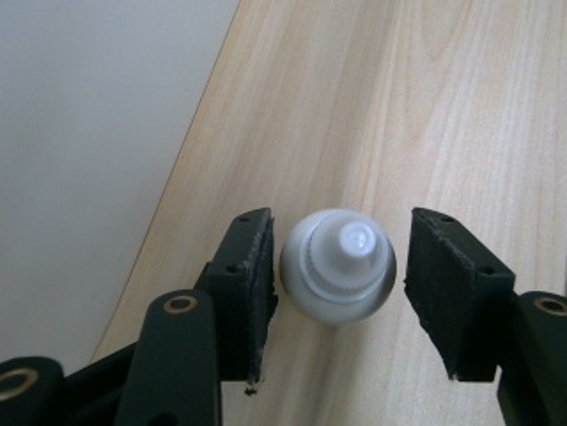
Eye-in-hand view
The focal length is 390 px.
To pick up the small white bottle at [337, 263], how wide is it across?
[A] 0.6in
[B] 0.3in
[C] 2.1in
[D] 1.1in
D

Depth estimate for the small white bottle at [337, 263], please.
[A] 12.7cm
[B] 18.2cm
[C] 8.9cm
C

